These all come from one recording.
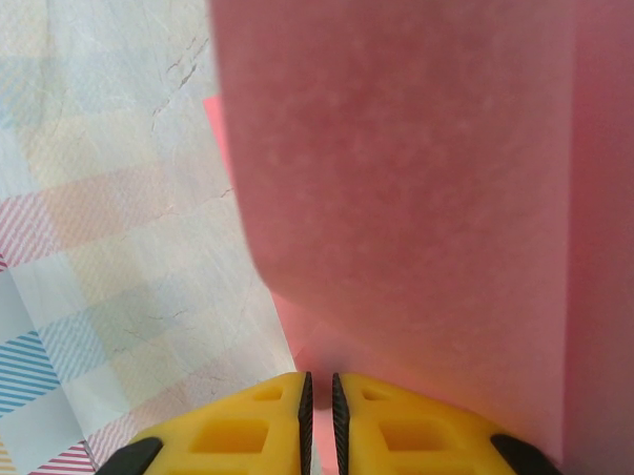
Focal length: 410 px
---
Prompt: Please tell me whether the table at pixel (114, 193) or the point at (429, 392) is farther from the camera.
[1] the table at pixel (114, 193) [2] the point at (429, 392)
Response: 1

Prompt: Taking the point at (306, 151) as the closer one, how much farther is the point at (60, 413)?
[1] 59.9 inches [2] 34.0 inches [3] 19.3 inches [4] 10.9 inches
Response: 3

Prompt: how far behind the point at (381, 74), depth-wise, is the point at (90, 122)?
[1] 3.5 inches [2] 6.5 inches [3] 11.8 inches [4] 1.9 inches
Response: 1

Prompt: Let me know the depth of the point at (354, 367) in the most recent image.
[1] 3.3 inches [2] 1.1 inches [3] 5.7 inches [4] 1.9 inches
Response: 1

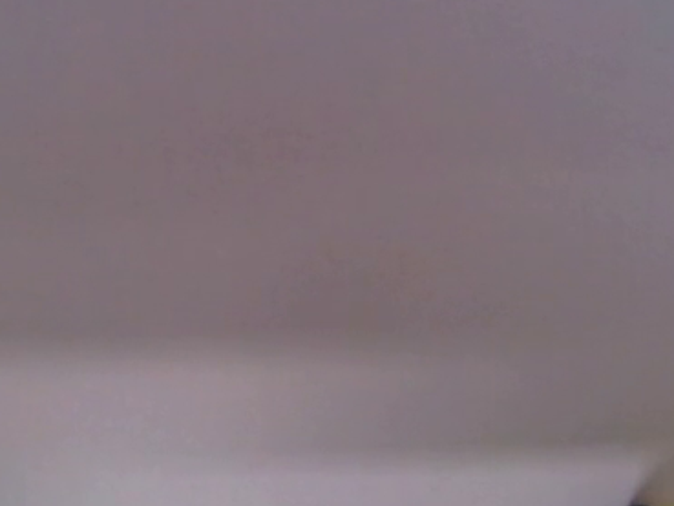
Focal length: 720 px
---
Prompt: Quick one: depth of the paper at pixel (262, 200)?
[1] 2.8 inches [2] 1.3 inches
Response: 1

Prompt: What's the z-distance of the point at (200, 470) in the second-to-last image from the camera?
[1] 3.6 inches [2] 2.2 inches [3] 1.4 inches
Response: 2

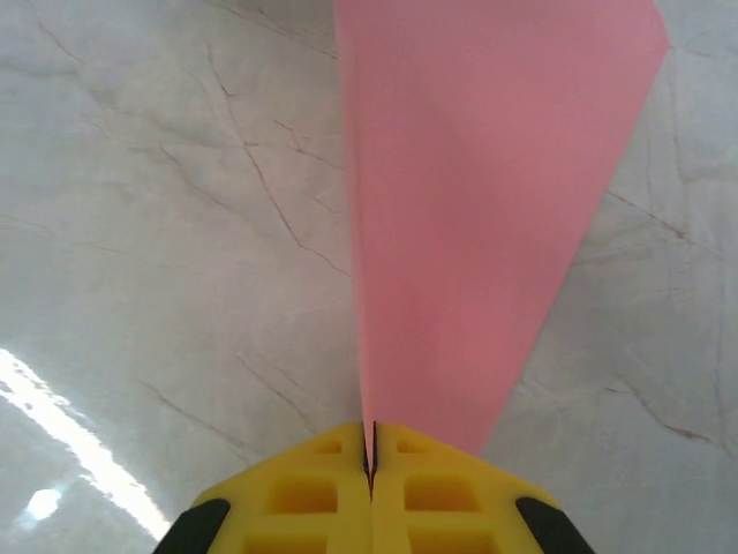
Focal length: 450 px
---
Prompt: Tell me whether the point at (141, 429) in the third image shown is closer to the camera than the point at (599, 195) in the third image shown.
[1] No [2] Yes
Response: 2

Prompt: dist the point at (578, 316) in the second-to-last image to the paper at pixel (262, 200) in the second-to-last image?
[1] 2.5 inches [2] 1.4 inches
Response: 2

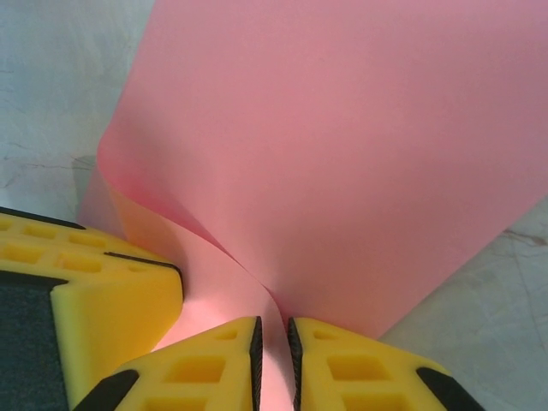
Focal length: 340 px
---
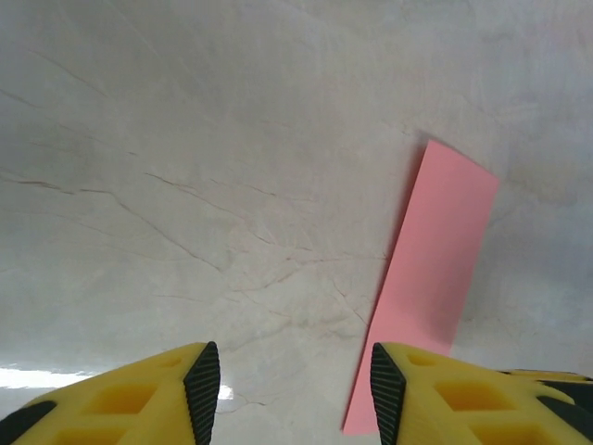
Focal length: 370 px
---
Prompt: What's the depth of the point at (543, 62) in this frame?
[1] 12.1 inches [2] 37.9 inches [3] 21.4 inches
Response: 1

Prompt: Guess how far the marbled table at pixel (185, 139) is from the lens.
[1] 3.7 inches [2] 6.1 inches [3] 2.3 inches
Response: 2

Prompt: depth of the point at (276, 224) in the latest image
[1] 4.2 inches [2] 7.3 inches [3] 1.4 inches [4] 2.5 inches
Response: 2

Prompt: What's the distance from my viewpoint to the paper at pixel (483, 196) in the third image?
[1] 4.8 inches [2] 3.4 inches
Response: 1

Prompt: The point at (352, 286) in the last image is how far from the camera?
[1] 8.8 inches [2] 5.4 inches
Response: 1

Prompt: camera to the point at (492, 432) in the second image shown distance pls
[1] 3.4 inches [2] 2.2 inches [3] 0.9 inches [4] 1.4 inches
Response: 1

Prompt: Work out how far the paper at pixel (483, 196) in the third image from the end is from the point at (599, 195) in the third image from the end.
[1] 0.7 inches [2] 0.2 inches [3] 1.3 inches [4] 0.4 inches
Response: 3

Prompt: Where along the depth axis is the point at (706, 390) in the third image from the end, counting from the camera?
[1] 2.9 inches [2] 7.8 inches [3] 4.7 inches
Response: 3

